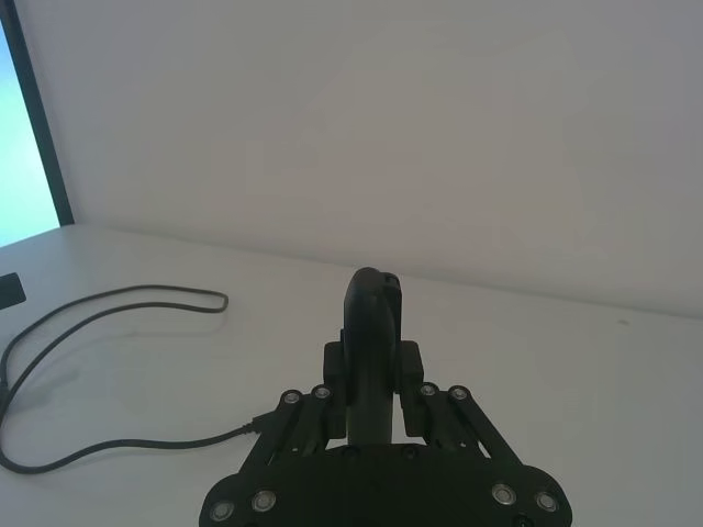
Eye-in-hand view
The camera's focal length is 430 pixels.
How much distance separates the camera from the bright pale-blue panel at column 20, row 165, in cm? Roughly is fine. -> 79 centimeters
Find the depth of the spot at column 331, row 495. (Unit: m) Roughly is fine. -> 0.10 meters
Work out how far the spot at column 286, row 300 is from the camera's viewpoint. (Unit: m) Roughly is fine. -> 0.52 meters
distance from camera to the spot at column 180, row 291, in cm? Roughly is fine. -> 54 centimeters
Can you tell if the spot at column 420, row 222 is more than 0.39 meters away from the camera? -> yep
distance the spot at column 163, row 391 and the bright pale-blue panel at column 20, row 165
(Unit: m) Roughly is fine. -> 0.68 meters
